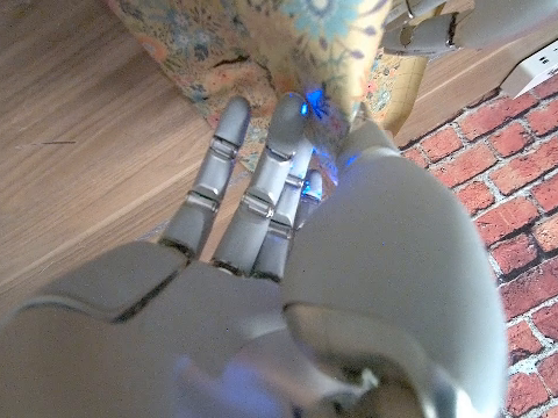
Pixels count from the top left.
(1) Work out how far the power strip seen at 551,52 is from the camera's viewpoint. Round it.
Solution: The power strip seen at 551,52 sits about 53cm away.
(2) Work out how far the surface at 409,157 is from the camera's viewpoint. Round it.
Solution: The surface at 409,157 sits about 61cm away.
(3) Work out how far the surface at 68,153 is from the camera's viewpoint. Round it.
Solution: The surface at 68,153 sits about 23cm away.
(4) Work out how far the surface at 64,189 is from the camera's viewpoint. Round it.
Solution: The surface at 64,189 sits about 26cm away.
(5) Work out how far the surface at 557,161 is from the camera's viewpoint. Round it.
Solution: The surface at 557,161 sits about 55cm away.
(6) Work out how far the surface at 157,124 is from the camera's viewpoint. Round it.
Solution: The surface at 157,124 sits about 25cm away.
